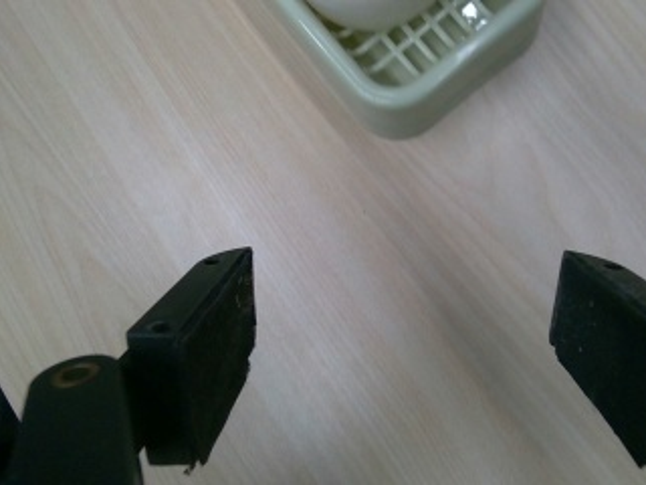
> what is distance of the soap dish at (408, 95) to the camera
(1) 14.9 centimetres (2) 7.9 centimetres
1
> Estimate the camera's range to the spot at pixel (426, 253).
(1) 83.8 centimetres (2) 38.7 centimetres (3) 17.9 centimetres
3
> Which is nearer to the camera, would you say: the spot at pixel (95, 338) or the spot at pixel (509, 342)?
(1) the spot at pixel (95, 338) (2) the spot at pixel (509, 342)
2
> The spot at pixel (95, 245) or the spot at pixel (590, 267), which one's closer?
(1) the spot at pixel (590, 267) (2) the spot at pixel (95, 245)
1
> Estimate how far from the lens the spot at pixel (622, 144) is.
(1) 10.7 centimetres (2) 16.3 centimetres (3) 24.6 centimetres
2
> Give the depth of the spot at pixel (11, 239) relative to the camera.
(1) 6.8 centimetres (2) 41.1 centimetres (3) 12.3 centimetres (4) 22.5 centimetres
4
